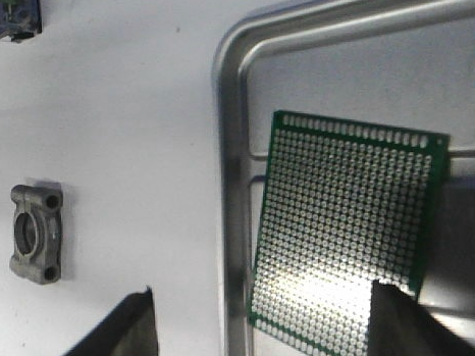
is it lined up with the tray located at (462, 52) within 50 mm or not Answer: no
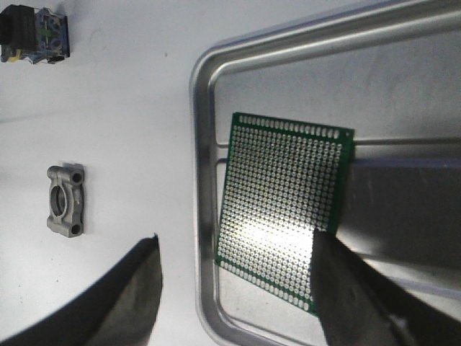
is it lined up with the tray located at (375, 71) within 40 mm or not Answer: no
